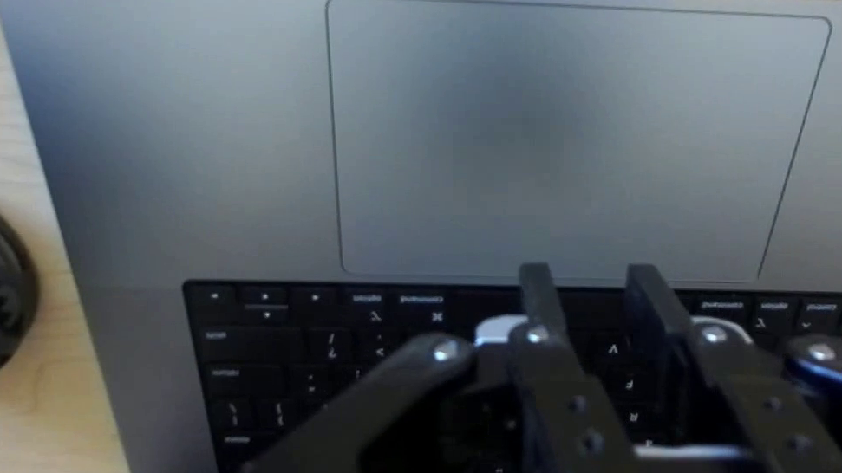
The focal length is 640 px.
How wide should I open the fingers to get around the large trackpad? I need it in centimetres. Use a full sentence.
The true width of the large trackpad is 9.9 centimetres.
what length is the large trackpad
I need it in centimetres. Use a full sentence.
At its longest, the large trackpad measures roughly 15.9 centimetres.
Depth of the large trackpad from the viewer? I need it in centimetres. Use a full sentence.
The scene depth at the large trackpad is 21.8 centimetres.
